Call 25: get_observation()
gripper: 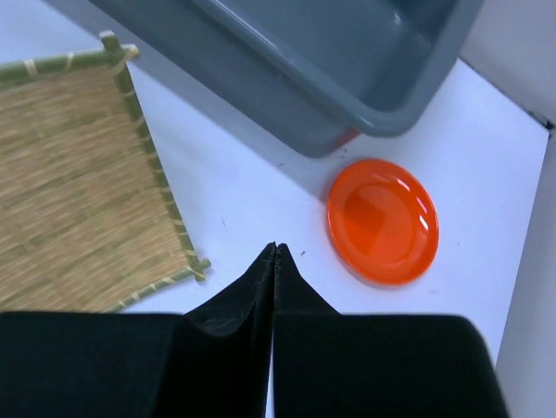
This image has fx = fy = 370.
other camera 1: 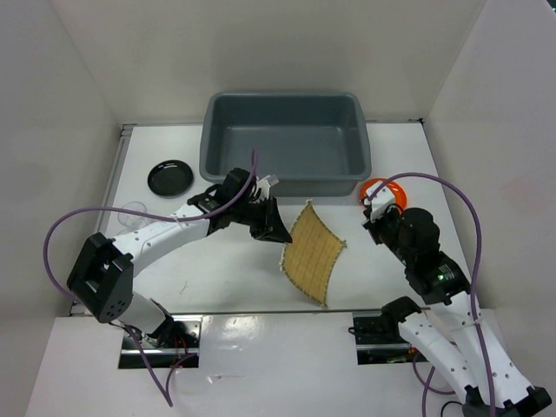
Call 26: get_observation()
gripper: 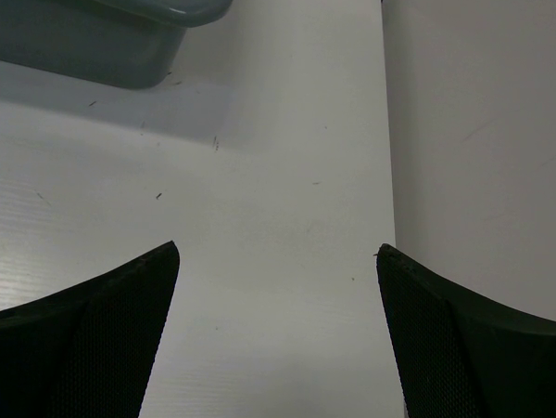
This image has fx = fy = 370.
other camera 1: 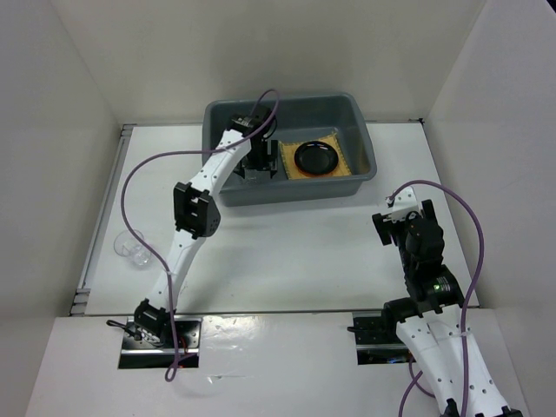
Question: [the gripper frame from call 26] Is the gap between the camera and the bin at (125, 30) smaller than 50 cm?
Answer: yes

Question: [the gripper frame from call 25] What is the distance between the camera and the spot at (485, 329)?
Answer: 44.1 cm

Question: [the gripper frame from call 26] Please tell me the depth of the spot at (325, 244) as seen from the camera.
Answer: 39.4 cm

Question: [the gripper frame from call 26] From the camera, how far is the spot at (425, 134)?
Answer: 47.5 cm

